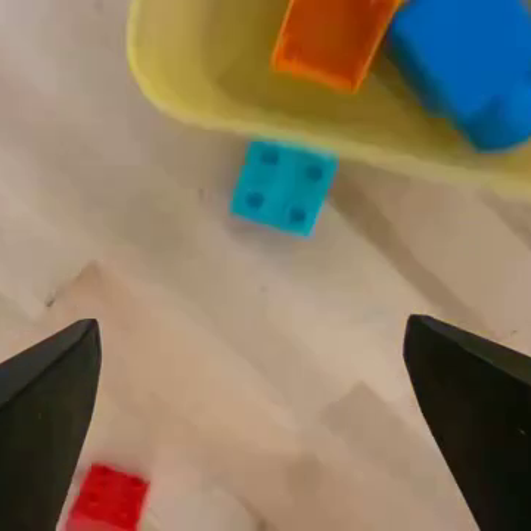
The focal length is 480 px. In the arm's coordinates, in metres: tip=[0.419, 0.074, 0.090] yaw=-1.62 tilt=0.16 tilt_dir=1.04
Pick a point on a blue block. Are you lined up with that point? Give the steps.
Blue block: pixel (288, 174)
Going straight down, the gripper lands at: (277, 243)
Gap right in the image ≈ 0.004 m
Gap up in the image ≈ 0.030 m
Image right, in the arm's axes = (cos(yaw), sin(yaw)) = (cos(-1.62), sin(-1.62)) = (-0.049, -0.999)
Image up, in the arm's axes = (-sin(yaw), cos(yaw)) = (0.999, -0.049)
Move = gap right · image right + gap up · image up = 0.004 · (-0.049, -0.999) + 0.030 · (0.999, -0.049) = (0.030, -0.005) m
Target = tip + move = (0.419, 0.074) + (0.030, -0.005) = (0.449, 0.069) m
Length of the move = √(0.030² + (-0.005)²) = 0.030 m
Lined up (within 0.02 m)? 0.030 ≥ 0.02, so no
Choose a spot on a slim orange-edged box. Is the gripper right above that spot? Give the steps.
Slim orange-edged box: pixel (334, 30)
Going straight down, the gripper lands at: (277, 243)
Gap right in the image ≈ 0.016 m
Gap up in the image ≈ 0.077 m
Image right, in the arm's axes = (cos(yaw), sin(yaw)) = (cos(-1.62), sin(-1.62)) = (-0.049, -0.999)
Image up, in the arm's axes = (-sin(yaw), cos(yaw)) = (0.999, -0.049)
Move = gap right · image right + gap up · image up = 0.016 · (-0.049, -0.999) + 0.077 · (0.999, -0.049) = (0.076, -0.020) m
Target = tip + move = (0.419, 0.074) + (0.076, -0.020) = (0.495, 0.054) m
Length of the move = √(0.076² + (-0.020)²) = 0.079 m
Lined up (within 0.02 m)? 0.079 ≥ 0.02, so no
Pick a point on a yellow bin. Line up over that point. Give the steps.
Yellow bin: pixel (199, 42)
Going straight down, the gripper lands at: (277, 243)
Gap right in the image ≈ -0.031 m
Gap up in the image ≈ 0.078 m
Image right, in the arm's axes = (cos(yaw), sin(yaw)) = (cos(-1.62), sin(-1.62)) = (-0.049, -0.999)
Image up, in the arm's axes = (-sin(yaw), cos(yaw)) = (0.999, -0.049)
Move = gap right · image right + gap up · image up = -0.031 · (-0.049, -0.999) + 0.078 · (0.999, -0.049) = (0.079, 0.027) m
Target = tip + move = (0.419, 0.074) + (0.079, 0.027) = (0.498, 0.101) m
Length of the move = √(0.079² + 0.027²) = 0.083 m
Lined up to begin with (within 0.02 m)? 0.083 ≥ 0.02, so no
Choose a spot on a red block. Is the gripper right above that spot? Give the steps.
Red block: pixel (111, 499)
Going straight down, the gripper lands at: (277, 243)
Gap right in the image ≈ -0.073 m
Gap up in the image ≈ -0.121 m
Image right, in the arm's axes = (cos(yaw), sin(yaw)) = (cos(-1.62), sin(-1.62)) = (-0.049, -0.999)
Image up, in the arm's axes = (-sin(yaw), cos(yaw)) = (0.999, -0.049)
Move = gap right · image right + gap up · image up = -0.073 · (-0.049, -0.999) + (-0.121) · (0.999, -0.049) = (-0.117, 0.079) m
Target = tip + move = (0.419, 0.074) + (-0.117, 0.079) = (0.302, 0.153) m
Length of the move = √((-0.117)² + 0.079²) = 0.141 m
Lined up (within 0.02 m)? 0.141 ≥ 0.02, so no
